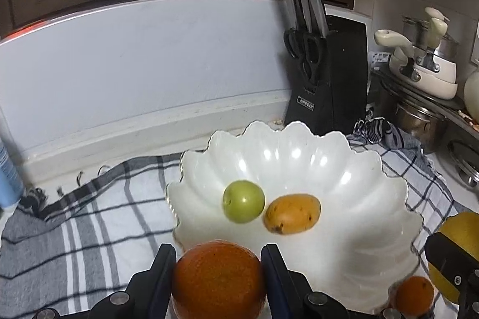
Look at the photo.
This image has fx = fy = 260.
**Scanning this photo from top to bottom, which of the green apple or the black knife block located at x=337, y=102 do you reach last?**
the green apple

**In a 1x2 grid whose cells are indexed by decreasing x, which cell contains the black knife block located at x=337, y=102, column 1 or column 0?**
column 0

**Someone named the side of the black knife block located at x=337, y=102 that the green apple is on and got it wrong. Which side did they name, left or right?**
right

